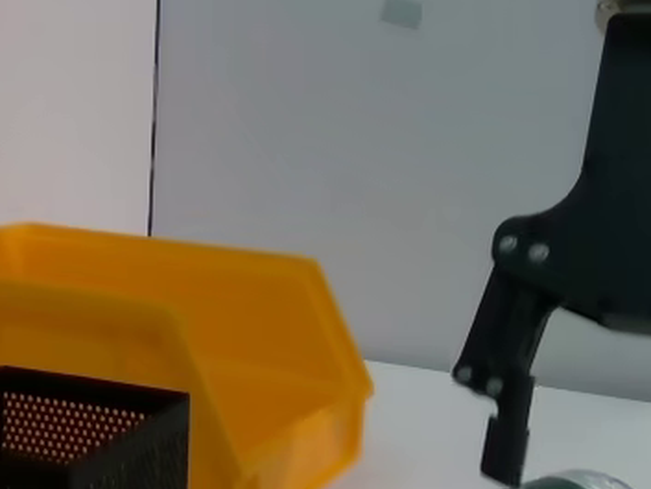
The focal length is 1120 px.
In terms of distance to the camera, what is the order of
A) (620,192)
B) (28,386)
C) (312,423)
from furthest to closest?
(312,423) > (28,386) > (620,192)

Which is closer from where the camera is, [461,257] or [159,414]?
[159,414]

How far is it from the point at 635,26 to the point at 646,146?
39mm

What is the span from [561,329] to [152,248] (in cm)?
35.5

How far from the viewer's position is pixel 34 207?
0.76 meters

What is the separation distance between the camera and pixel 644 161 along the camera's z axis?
1.067ft

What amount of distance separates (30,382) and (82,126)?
45.1cm

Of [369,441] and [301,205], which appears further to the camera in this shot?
[301,205]

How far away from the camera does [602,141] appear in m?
0.33

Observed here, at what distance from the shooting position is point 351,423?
1.766 ft

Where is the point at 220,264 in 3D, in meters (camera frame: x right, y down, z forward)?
(-0.054, 0.010, 0.572)

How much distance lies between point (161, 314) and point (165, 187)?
0.47 metres

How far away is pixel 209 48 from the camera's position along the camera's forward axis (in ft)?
2.85

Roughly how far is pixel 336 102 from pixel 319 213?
8.6 cm

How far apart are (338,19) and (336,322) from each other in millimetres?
352

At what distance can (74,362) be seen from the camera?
0.46 m

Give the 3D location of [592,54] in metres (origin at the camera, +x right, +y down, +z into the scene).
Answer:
(0.187, -0.133, 0.787)

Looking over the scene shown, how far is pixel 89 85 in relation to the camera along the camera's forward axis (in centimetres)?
80.4

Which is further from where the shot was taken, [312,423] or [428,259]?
[428,259]

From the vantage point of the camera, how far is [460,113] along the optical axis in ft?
2.69

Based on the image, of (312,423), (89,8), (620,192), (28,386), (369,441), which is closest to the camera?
(620,192)

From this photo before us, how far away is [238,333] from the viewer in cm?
57.1

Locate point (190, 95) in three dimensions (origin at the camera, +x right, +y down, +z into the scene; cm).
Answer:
(-10.6, -11.8, 87.9)
